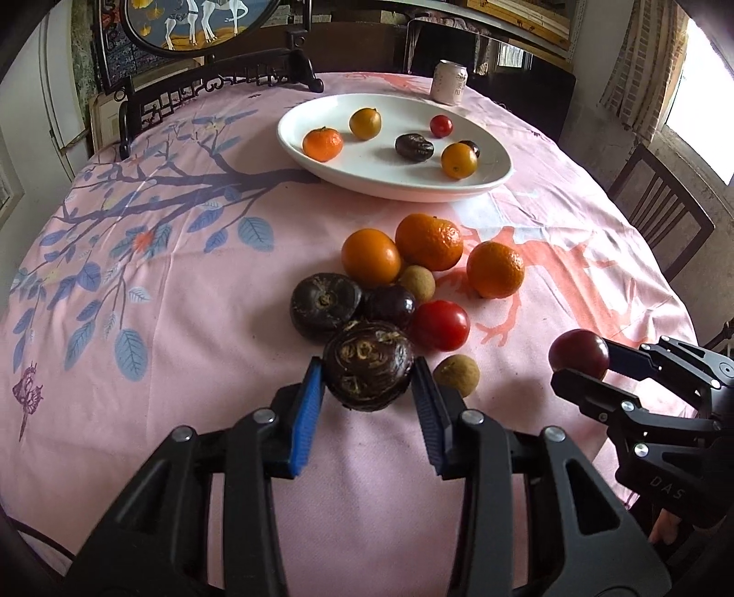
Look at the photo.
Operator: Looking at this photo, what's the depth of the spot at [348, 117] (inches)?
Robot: 13 in, roughly.
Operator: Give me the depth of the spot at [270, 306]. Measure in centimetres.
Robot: About 17 cm from the camera.
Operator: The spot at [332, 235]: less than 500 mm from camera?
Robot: Yep.
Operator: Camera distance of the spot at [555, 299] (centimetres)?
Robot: The spot at [555, 299] sits about 19 cm away.
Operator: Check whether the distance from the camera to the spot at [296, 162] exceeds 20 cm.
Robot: Yep.
